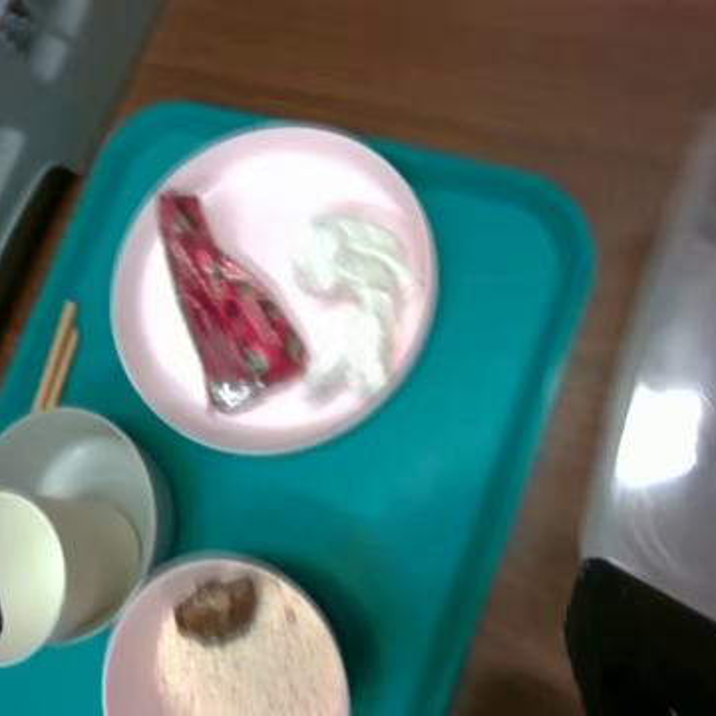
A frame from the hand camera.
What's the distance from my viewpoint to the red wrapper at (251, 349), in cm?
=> 34.4 cm
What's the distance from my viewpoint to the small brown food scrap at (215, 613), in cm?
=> 32.2 cm
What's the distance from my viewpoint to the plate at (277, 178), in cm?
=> 37.6 cm
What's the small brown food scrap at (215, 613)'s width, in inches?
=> 1.6 in
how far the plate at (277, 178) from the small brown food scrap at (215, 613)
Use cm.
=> 24.1 cm
